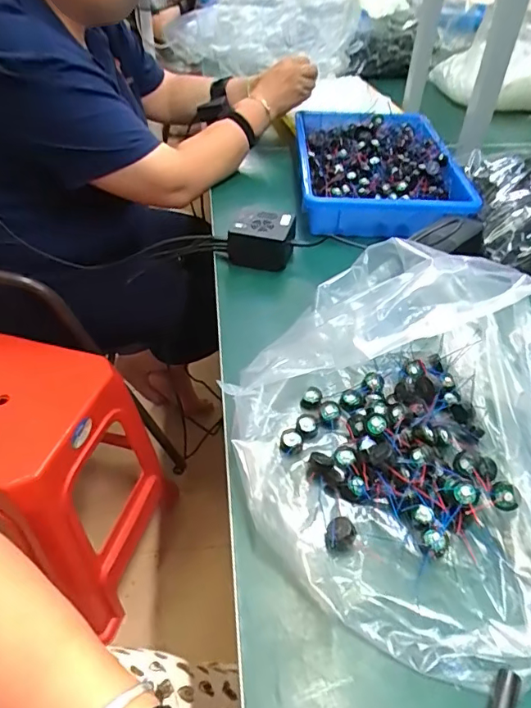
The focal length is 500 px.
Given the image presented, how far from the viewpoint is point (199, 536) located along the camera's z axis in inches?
46.57

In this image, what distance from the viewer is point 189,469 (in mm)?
1333

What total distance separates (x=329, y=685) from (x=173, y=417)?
1366 millimetres

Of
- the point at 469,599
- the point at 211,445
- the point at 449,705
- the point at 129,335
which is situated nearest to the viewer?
the point at 449,705

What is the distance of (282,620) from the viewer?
13.59 inches

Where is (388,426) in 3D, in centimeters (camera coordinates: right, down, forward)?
(10.9, 6.5, 44.4)

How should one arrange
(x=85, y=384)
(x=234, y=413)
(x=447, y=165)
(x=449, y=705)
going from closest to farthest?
(x=449, y=705)
(x=234, y=413)
(x=447, y=165)
(x=85, y=384)

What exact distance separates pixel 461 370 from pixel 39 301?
0.758 metres

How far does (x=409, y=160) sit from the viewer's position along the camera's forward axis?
0.819 meters

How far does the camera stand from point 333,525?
0.385 metres

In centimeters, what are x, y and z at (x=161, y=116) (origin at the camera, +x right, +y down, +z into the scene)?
(-27.5, -62.5, 131.2)

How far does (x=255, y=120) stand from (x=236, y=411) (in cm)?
69.9

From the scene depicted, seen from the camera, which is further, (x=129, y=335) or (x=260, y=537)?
(x=129, y=335)

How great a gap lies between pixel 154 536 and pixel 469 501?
0.990 meters

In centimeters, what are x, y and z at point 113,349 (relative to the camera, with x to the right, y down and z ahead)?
(-33.3, -1.0, 109.2)

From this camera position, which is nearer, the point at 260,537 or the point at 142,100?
the point at 260,537

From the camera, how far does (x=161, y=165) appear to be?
32.84 inches

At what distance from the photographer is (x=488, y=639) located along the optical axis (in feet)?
1.080

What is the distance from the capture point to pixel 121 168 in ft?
2.713

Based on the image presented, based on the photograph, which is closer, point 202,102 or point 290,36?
point 202,102

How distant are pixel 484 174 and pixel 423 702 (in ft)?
2.209

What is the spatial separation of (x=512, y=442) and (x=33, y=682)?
341 millimetres

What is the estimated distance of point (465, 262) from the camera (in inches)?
13.73
